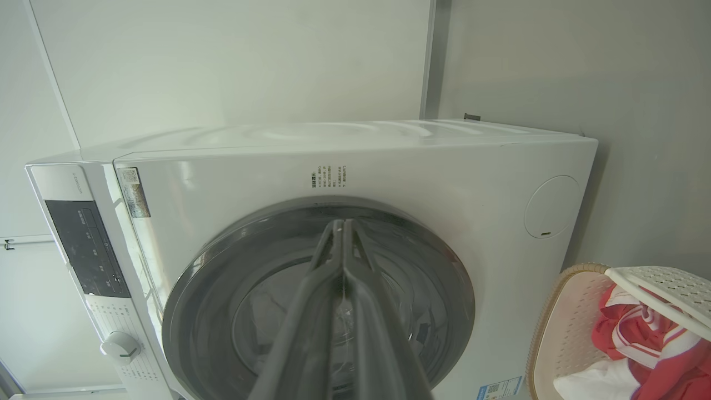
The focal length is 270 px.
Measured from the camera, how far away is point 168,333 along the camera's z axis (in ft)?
1.266

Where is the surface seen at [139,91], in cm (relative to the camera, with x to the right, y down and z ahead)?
(-64.6, -39.1, 79.3)

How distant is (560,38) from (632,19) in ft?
0.464

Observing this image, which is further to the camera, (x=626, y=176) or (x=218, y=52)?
(x=218, y=52)

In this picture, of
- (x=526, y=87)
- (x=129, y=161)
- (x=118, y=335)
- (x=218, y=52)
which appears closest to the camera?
(x=129, y=161)

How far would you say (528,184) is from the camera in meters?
0.427

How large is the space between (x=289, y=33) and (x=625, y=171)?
0.872 m

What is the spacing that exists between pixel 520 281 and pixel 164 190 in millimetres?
585

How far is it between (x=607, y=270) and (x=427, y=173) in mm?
249

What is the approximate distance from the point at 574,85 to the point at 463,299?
0.443m

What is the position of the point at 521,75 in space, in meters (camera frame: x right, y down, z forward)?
(0.378, -0.334, 0.608)

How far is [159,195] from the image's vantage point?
348mm

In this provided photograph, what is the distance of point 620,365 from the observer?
325 millimetres

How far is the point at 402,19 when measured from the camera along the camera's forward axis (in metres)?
0.823

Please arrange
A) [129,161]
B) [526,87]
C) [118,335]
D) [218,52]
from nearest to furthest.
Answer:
[129,161]
[118,335]
[526,87]
[218,52]

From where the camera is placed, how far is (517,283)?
0.495m

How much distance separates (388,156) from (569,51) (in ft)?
1.434

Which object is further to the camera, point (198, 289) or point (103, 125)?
point (103, 125)

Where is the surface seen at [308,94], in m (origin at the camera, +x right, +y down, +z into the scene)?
(-0.150, -0.405, 0.865)

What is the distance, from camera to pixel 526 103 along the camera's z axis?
0.601m

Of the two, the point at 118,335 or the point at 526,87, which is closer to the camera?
the point at 118,335

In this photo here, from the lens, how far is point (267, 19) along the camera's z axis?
2.546 feet

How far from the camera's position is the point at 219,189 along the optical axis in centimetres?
35.7
